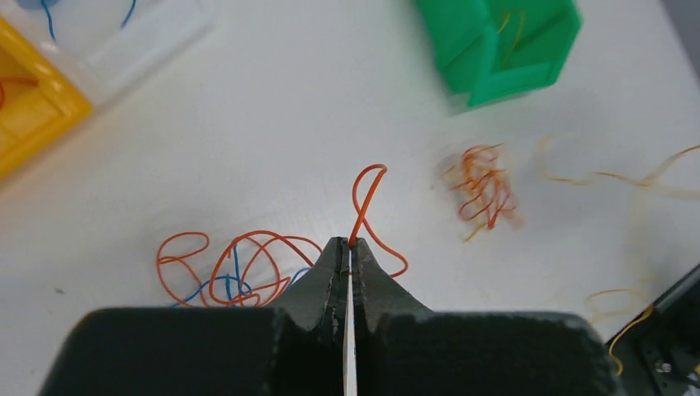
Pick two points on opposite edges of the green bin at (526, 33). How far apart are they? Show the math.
Actual size ≈ 13.4 cm
Opposite edges: (435, 53), (568, 53)
Size in the image = 568 - 435 = 133 px
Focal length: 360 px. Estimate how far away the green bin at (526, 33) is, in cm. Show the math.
Distance from the camera = focal length · actual size / size in the image = 360 · 13.4 / 133 = 36.3 cm
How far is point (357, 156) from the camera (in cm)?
32.6
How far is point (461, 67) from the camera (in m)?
0.35
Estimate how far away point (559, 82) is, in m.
0.43
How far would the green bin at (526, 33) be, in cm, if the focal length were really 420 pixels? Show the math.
Distance from the camera = focal length · actual size / size in the image = 420 · 13.4 / 133 = 42.3 cm
